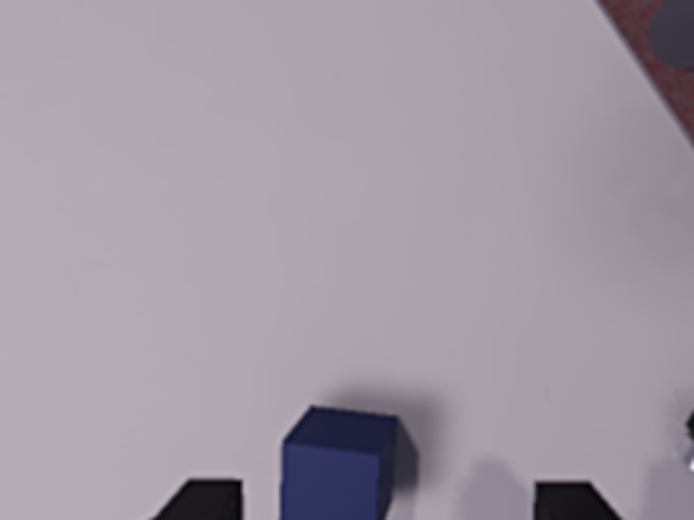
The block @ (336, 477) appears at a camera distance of 249 millimeters.
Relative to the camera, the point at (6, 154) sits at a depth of 309 millimeters.
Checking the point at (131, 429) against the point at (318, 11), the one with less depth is the point at (318, 11).
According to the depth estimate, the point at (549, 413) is 265 millimeters from the camera.
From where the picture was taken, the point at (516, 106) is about 251 millimeters away.
